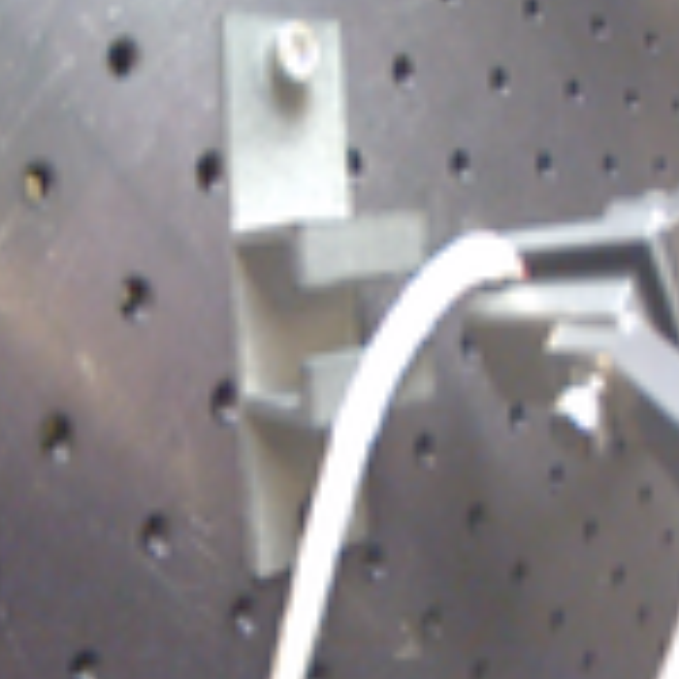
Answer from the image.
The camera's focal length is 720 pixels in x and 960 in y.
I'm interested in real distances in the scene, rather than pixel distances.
<question>How far does pixel 30,526 sit from pixel 152,519?</question>
<answer>1.0 inches.</answer>
<question>Depth of pixel 668,125 from the viewer?</question>
<answer>9.4 inches.</answer>
<question>How far from the camera would you say pixel 152,519 is?</question>
<answer>5.4 inches.</answer>
<question>For pixel 247,594 and pixel 23,492, whose distance to the camera is larger?</question>
<answer>Pixel 247,594.</answer>
